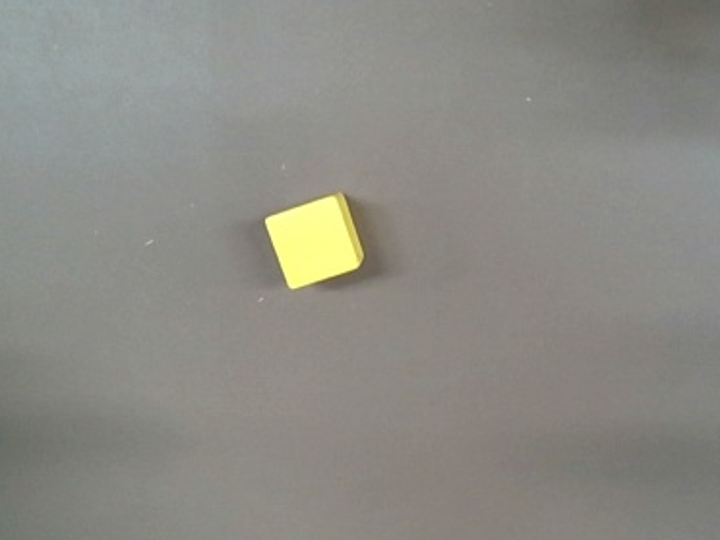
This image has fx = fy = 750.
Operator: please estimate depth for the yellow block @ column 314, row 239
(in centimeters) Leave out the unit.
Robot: 47.7
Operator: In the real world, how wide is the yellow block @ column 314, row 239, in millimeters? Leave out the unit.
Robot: 54
